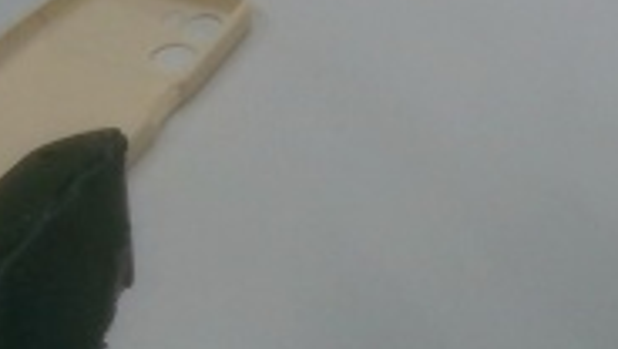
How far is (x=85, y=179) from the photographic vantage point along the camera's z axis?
0.084m

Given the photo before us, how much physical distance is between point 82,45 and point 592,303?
21.1 cm

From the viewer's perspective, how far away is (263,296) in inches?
8.42

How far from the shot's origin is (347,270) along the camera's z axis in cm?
21.8

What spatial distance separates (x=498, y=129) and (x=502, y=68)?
33mm

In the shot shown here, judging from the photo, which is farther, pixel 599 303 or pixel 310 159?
pixel 310 159

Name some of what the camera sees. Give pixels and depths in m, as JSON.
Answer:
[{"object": "beige case", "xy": [15, 122], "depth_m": 0.265}]

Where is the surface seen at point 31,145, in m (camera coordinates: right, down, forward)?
(-0.096, -0.010, 0.257)

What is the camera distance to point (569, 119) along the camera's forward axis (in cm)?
25.5

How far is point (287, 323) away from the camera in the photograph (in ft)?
0.681

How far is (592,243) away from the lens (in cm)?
21.9

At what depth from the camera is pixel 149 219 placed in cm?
23.4

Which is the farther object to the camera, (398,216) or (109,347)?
(398,216)

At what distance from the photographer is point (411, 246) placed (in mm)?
222

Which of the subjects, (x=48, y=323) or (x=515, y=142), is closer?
(x=48, y=323)

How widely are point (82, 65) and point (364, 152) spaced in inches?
4.63

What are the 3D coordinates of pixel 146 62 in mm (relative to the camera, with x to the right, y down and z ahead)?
(-63, -44, 285)

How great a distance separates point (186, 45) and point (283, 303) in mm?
126
